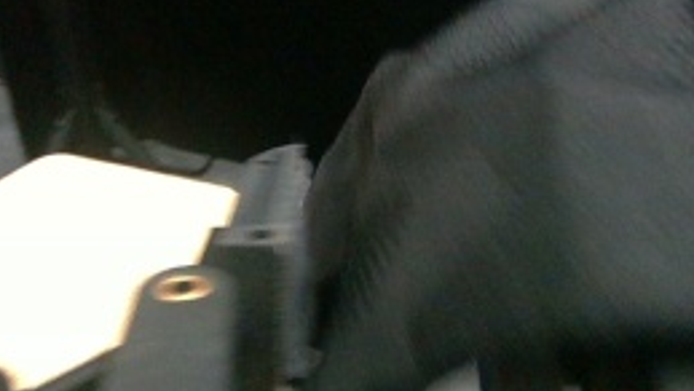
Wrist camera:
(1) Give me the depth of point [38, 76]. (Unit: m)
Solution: 1.421
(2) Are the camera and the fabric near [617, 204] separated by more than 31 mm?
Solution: Yes
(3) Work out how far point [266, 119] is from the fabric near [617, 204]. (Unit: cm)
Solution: 143.8
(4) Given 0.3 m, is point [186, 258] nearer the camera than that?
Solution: No
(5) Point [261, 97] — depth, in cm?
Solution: 144.4
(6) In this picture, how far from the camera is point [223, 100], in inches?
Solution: 59.0
